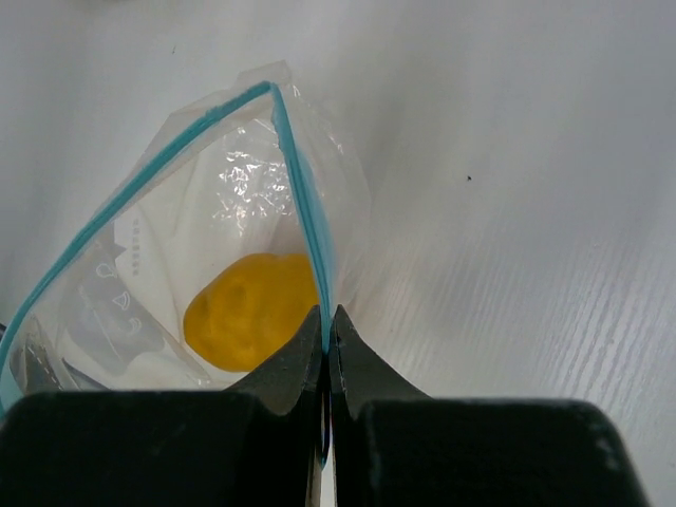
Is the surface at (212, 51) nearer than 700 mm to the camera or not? yes
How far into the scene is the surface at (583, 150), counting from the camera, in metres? 0.216 m
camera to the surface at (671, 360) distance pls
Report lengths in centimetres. 20.5 cm
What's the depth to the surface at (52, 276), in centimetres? 34.4 cm
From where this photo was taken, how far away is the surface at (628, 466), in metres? 0.032 m
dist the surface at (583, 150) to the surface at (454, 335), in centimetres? 12.1 cm
